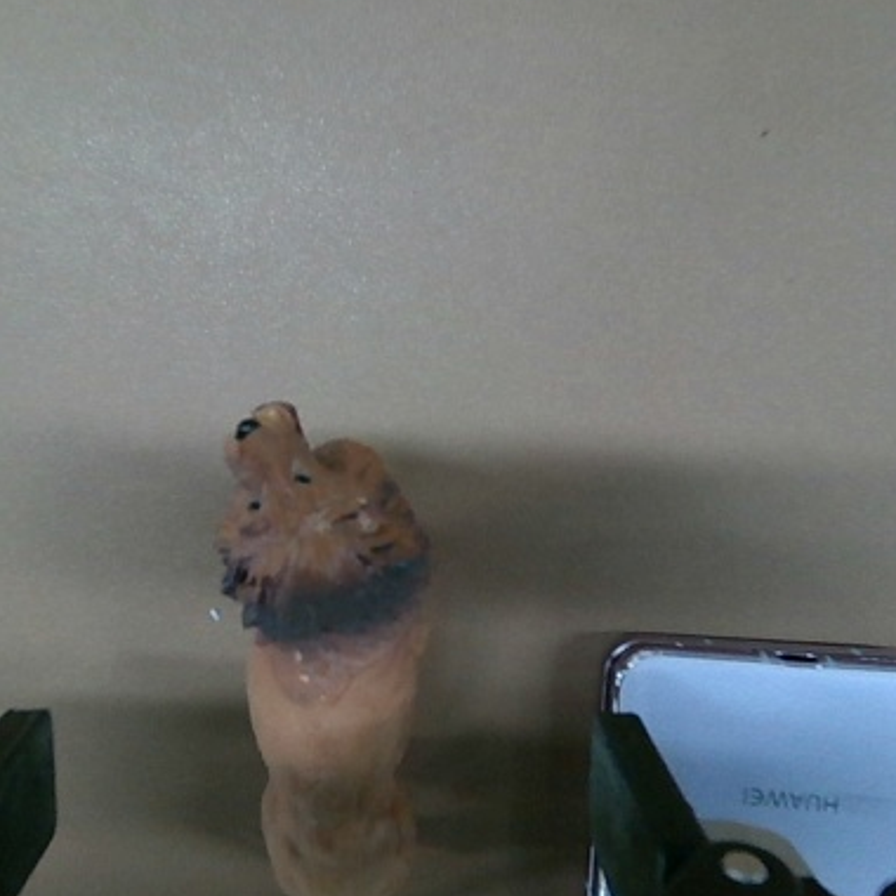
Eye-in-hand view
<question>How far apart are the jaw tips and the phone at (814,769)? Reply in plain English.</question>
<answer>Looks like 105 millimeters.</answer>
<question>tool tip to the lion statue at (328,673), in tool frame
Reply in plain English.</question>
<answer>It's 2 millimeters to the right, 19 millimeters up and 18 millimeters back.</answer>
